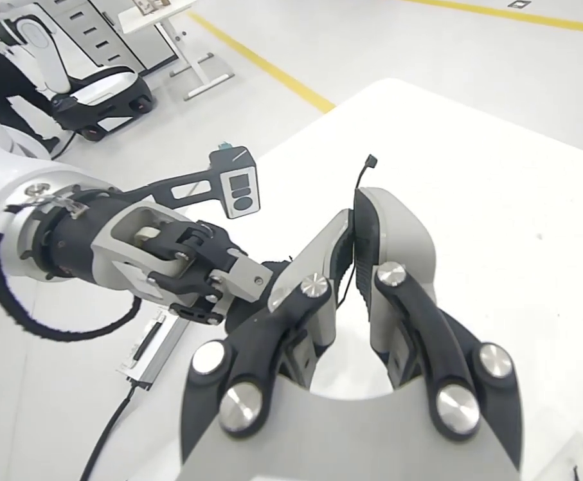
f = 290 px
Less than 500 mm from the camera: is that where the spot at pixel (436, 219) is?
Yes.
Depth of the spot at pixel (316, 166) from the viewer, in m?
0.581 m.
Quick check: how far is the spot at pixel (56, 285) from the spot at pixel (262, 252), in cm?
Around 187.4 cm.
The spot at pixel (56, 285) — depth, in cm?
About 194.7 cm.
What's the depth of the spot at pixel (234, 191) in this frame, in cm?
It's about 27.9 cm away.
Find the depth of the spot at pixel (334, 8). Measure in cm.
Close to 276.0 cm.
